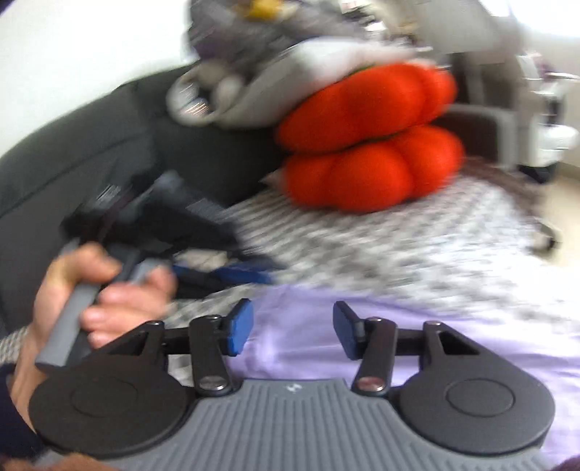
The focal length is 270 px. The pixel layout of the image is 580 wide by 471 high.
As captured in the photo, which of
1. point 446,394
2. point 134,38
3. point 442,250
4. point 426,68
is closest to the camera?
point 446,394

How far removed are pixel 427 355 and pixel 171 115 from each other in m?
0.690

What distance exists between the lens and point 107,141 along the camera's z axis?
0.485 m

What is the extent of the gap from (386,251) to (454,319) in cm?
13.5

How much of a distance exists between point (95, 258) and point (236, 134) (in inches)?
20.92

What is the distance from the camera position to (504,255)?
22.8cm

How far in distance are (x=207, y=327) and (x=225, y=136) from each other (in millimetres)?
592

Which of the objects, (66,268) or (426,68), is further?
(426,68)

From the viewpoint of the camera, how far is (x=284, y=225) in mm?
449

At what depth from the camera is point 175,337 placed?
0.080 meters

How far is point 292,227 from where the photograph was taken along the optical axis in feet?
1.419

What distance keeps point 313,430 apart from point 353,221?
383 mm

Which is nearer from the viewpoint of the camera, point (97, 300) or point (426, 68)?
point (97, 300)

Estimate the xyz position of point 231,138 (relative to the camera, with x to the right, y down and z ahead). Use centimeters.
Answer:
(-14.2, -24.2, 59.6)

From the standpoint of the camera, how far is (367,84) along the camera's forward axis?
34.5 cm

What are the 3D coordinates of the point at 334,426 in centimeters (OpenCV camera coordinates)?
(0.8, 3.6, 4.3)

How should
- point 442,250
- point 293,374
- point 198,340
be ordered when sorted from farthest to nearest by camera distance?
point 442,250, point 293,374, point 198,340

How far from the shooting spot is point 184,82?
1.800ft

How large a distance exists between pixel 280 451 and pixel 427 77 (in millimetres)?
492

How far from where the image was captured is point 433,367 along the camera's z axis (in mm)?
57

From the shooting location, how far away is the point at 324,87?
0.398m

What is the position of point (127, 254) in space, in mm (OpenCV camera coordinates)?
(-119, 10, 170)
